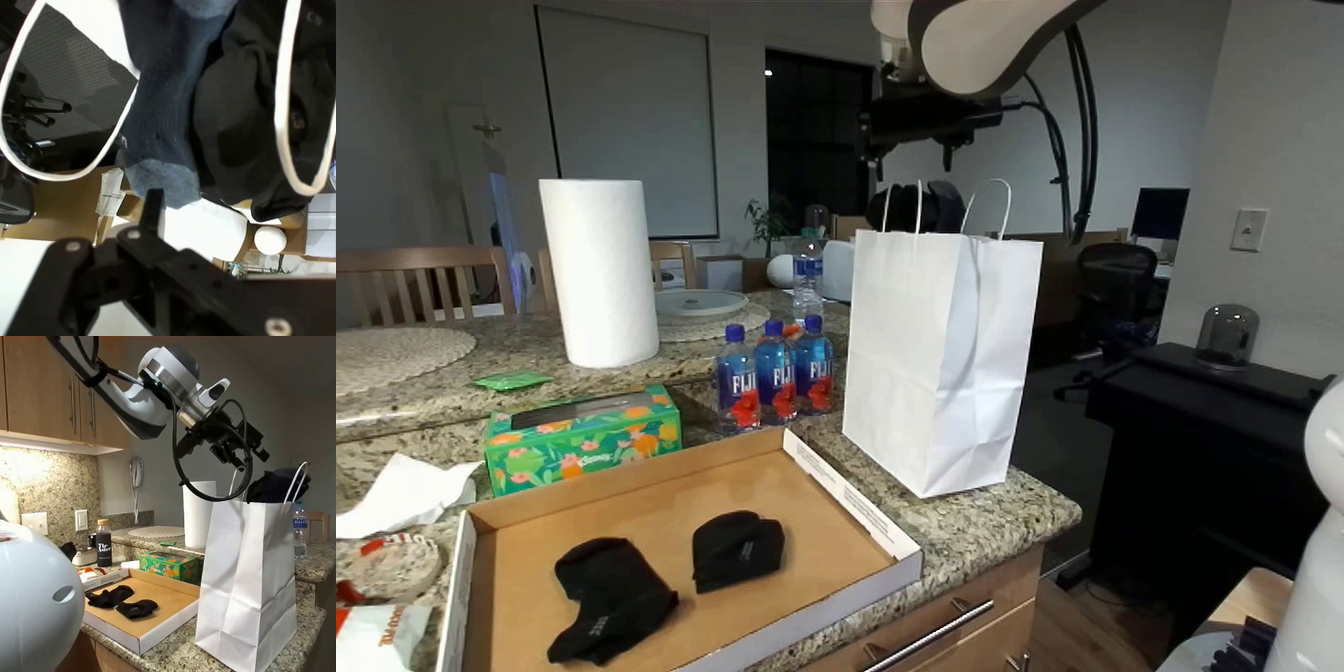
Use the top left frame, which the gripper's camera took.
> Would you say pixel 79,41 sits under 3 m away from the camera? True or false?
true
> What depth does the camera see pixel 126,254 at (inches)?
4.4 in
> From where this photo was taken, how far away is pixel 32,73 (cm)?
226.8 cm
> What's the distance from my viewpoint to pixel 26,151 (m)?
2.420 m
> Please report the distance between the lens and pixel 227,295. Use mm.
79 mm
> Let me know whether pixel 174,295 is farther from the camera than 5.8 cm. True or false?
true
